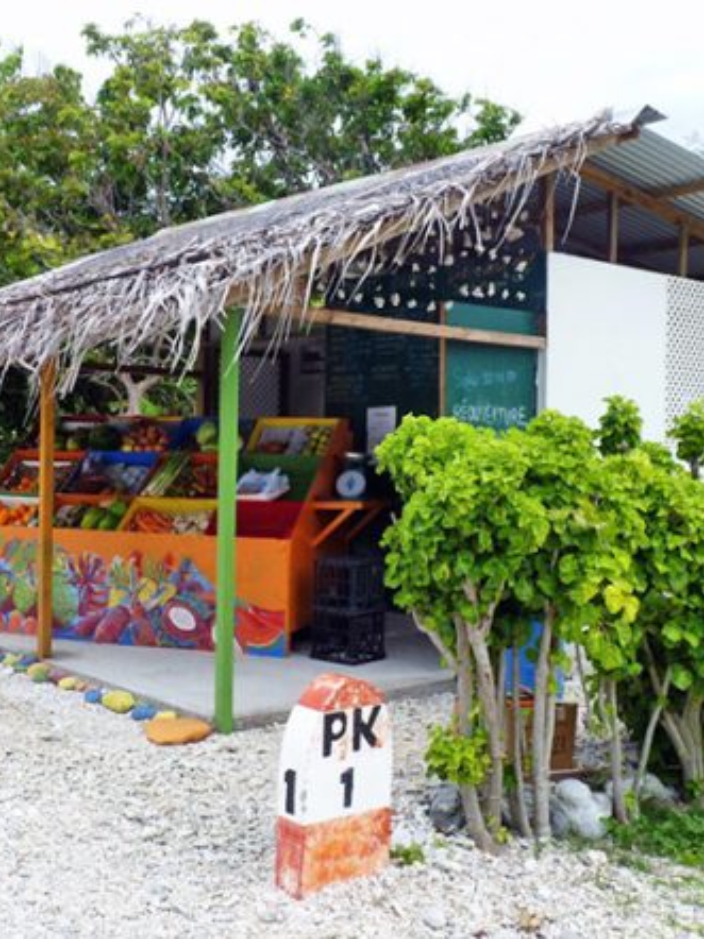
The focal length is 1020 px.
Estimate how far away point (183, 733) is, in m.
5.29
